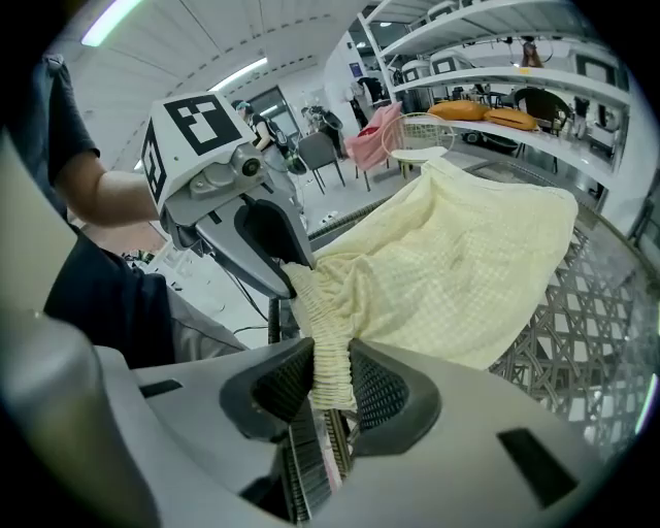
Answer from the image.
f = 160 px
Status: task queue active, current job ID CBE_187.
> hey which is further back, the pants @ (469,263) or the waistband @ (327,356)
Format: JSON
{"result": "pants"}
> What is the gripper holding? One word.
Fabric
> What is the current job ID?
The current job ID is CBE_187.
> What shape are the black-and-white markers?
The black-and-white markers are square.
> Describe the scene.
A pale yellow piece of fabric with a ribbed edge is spread over a table with a woven pattern, and grippers are at its gathered end. A person is on the left, beside a gripper with black-and-white markers. Chairs, white shelves and another person are in the bright room behind.
